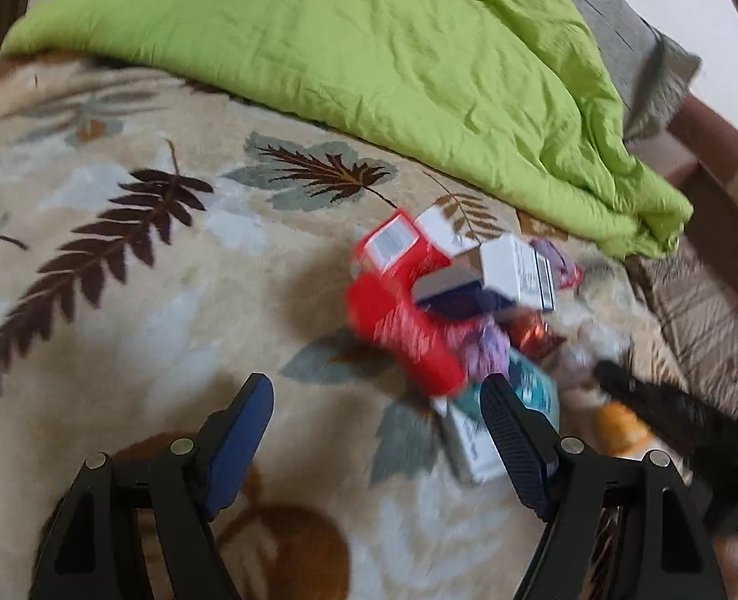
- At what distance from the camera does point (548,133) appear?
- Estimated at 0.446 meters.
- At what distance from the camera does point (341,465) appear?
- The camera is 0.136 meters from point (341,465).
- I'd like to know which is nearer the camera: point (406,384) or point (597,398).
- Point (406,384) is nearer the lens.
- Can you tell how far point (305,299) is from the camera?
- 0.183 meters from the camera.
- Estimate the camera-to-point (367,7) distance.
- Its depth is about 0.296 meters.
